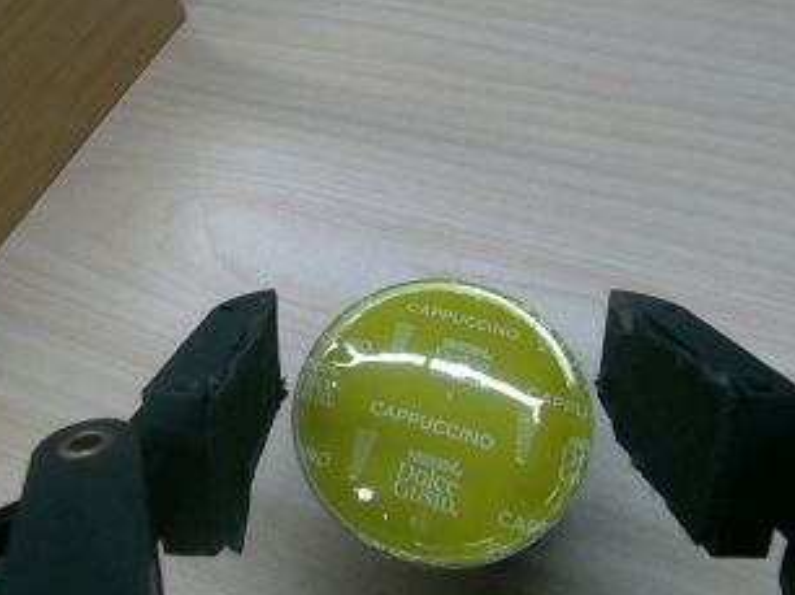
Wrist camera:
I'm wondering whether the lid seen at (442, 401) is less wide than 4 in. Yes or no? Yes.
